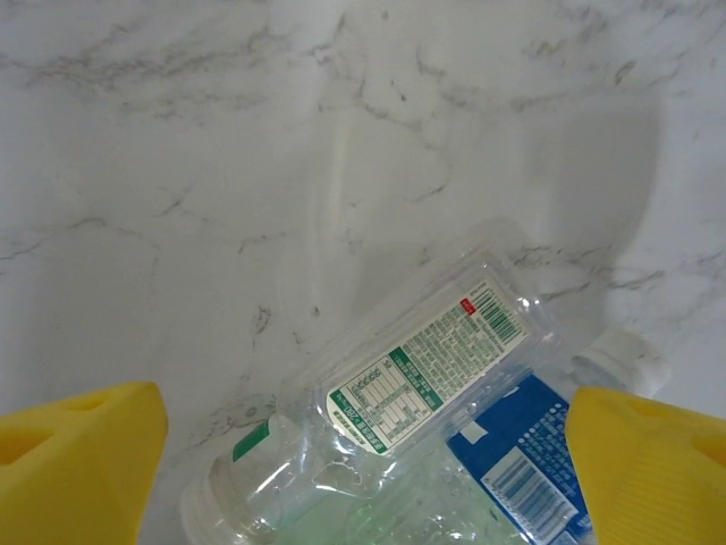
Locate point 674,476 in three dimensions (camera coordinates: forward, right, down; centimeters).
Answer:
(6.3, 4.5, 3.0)

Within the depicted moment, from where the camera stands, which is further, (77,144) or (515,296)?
(77,144)

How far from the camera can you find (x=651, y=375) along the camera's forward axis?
0.175m

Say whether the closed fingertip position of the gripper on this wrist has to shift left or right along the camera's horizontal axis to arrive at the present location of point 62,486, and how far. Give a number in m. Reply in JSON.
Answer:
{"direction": "left", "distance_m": 0.046}

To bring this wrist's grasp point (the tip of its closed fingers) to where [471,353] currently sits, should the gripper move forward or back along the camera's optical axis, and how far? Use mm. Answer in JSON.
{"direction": "forward", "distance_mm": 63}

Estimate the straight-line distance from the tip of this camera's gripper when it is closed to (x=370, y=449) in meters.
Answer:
0.075

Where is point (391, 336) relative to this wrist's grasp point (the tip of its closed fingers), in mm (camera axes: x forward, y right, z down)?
(65, 10, -6)

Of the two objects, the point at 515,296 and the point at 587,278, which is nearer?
the point at 515,296

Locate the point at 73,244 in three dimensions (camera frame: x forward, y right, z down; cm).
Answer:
(21.5, -14.1, -1.3)

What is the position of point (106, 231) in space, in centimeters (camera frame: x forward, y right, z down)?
(21.5, -12.5, -1.9)

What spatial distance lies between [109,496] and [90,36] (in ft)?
0.755

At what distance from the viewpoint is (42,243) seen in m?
0.214

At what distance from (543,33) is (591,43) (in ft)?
0.084

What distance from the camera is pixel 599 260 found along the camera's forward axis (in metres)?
0.224

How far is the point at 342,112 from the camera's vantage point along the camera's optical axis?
0.223 m

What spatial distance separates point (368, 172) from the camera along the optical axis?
0.222 m

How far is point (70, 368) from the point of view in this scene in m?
0.212

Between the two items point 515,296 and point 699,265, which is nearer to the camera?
point 515,296

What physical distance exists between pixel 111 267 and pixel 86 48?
0.110 m

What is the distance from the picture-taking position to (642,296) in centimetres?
22.4

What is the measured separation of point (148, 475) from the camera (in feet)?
0.297

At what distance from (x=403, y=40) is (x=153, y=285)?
0.574 ft

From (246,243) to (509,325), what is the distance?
128 millimetres

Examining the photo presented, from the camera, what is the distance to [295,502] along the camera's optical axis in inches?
6.77

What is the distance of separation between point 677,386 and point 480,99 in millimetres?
177
